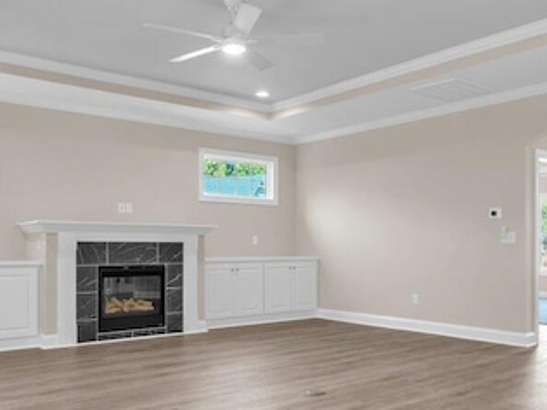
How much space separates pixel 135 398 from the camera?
4.08 m

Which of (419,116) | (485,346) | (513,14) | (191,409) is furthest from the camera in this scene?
(419,116)

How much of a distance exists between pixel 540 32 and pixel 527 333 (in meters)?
2.99

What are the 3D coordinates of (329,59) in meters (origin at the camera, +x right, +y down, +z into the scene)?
(0.56, -1.40, 5.84)

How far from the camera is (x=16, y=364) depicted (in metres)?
5.34

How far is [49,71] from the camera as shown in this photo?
6.16 meters

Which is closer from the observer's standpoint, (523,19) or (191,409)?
(191,409)

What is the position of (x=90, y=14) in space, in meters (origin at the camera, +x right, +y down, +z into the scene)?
(-1.42, -1.48, 4.91)

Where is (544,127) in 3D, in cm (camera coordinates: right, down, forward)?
(275, -78, 586)

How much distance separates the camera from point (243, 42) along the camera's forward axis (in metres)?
4.57

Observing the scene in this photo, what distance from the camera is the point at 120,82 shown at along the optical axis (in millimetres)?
6583

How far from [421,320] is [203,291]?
2.72 meters

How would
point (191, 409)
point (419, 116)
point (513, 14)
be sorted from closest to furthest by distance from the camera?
1. point (191, 409)
2. point (513, 14)
3. point (419, 116)

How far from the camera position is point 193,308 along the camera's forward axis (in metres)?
7.18

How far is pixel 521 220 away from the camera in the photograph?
599 centimetres

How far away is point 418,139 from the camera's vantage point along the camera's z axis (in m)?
7.22

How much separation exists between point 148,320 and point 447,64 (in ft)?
14.1

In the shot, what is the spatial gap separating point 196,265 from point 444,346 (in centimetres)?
310

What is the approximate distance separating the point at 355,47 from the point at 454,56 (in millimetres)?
927

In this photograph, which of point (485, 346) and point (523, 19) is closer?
point (523, 19)

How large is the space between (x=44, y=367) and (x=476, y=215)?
4.64m

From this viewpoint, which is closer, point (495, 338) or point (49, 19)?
point (49, 19)

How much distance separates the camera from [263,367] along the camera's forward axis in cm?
505
